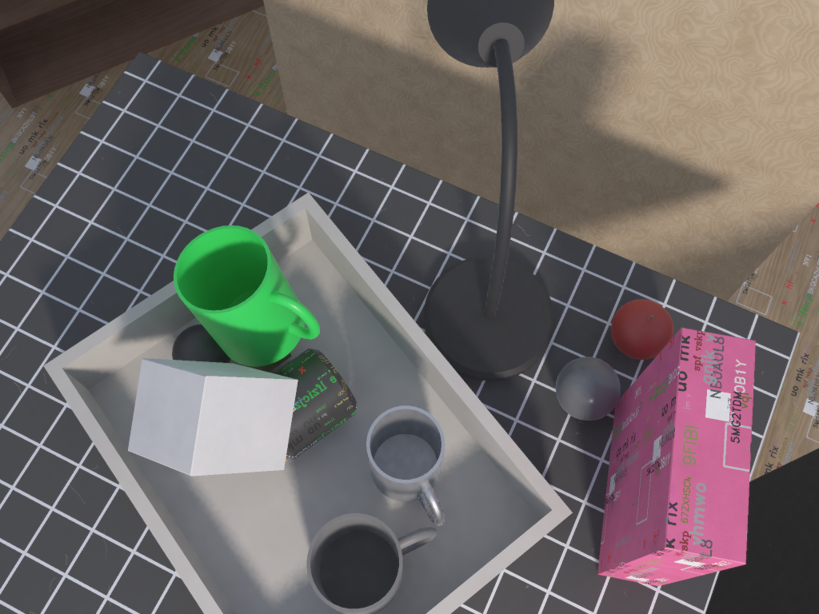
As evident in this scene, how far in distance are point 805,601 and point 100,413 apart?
79.8 centimetres

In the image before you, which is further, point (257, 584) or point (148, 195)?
point (148, 195)

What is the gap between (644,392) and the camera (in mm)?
755

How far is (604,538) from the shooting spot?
813 mm

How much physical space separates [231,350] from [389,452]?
0.599ft

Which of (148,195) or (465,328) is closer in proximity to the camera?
(465,328)

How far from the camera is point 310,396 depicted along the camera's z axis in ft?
2.603

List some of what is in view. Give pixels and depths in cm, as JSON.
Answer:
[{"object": "mug", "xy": [407, 456], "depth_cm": 84.6}]

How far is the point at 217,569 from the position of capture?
0.810 metres

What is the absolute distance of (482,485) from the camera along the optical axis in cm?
84.1

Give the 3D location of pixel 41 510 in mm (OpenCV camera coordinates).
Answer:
(-352, 194, 832)

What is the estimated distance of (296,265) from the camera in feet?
3.033

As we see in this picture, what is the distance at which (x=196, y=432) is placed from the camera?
2.206ft

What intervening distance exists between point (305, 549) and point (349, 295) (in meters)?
0.261

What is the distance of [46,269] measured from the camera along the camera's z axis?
0.924 metres

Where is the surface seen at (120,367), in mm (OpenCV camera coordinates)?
(-292, 61, 880)

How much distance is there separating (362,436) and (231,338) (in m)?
0.174

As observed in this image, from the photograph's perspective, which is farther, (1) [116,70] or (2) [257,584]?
(1) [116,70]
